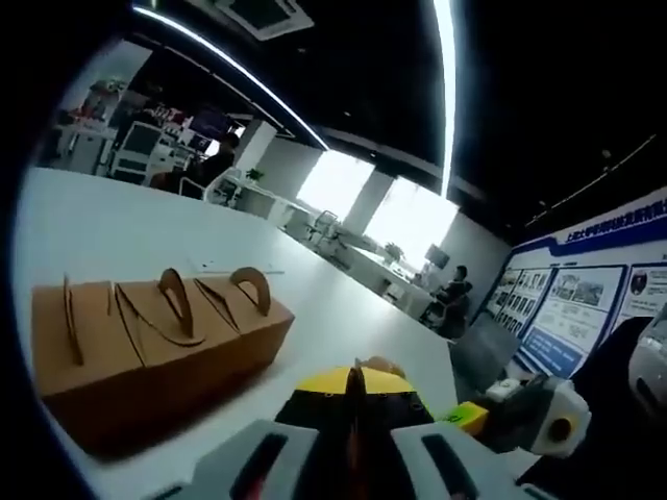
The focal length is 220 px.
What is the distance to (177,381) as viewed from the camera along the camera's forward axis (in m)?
0.111

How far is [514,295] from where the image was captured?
280.8 cm

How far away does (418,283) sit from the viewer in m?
2.606

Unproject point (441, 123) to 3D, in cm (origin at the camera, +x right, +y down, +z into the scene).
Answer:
(122.8, -196.6, 232.2)

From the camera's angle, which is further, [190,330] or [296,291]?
[296,291]

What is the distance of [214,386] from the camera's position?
0.537ft

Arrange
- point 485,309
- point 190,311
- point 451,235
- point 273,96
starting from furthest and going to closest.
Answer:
point 451,235 → point 485,309 → point 273,96 → point 190,311

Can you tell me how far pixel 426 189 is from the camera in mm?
4579

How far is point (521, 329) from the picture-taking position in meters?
2.035

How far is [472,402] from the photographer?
14.5 centimetres

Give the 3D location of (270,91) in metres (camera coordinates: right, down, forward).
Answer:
(-1.419, -3.153, 2.767)

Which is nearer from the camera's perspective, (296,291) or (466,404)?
(466,404)

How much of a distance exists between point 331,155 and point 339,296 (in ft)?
17.729

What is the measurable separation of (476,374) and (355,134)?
14.977ft

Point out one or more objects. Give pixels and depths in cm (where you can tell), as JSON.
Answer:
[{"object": "seated person", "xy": [453, 286], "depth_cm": 334.3}, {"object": "white table", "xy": [105, 229]}]

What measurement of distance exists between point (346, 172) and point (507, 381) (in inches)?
215.73

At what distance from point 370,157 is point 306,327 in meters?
5.246

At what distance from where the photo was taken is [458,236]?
14.521 feet
